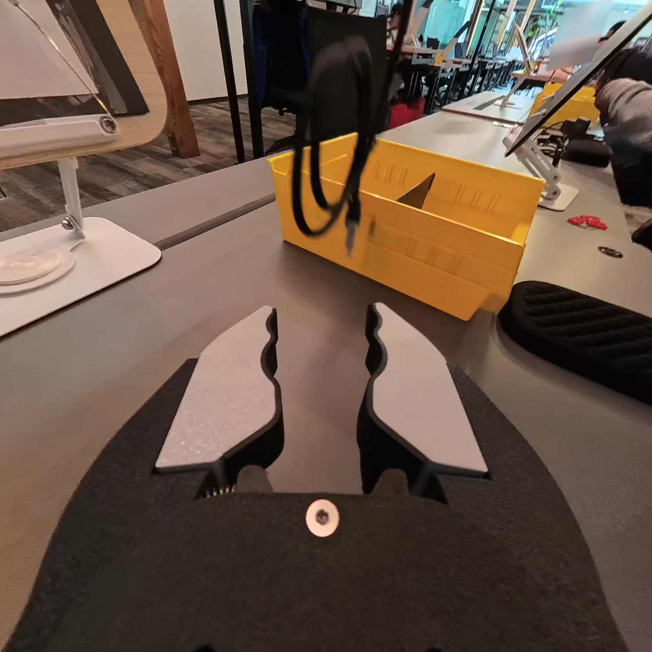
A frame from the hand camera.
**Question:** Which of the point at (203, 28) or the point at (128, 70) is the shorter distance from the camera?
**Answer:** point at (128, 70)

**Question:** Which of the point at (285, 118) or the point at (629, 134) is the shorter distance from the camera?
**Answer:** point at (629, 134)

**Question:** Which of the point at (160, 192) or the point at (325, 339) is the shorter distance from the camera?
**Answer:** point at (325, 339)

